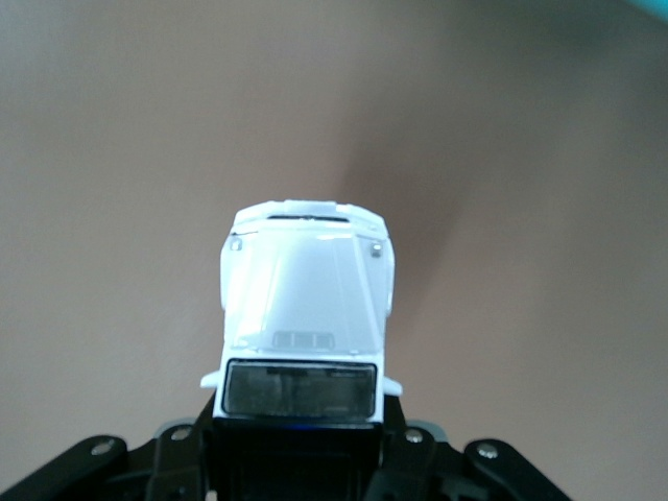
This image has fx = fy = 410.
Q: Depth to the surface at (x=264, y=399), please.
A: 107 millimetres
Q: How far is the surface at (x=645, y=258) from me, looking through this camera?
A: 308 millimetres
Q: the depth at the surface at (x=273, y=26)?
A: 268 millimetres
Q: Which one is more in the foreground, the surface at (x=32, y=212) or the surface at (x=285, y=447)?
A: the surface at (x=285, y=447)
